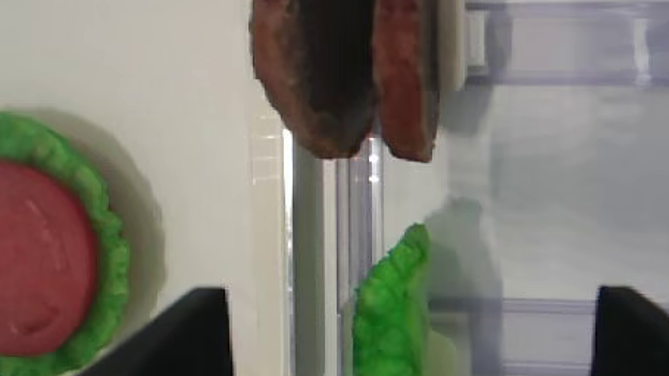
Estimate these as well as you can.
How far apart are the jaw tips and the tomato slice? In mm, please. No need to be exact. 239 millimetres
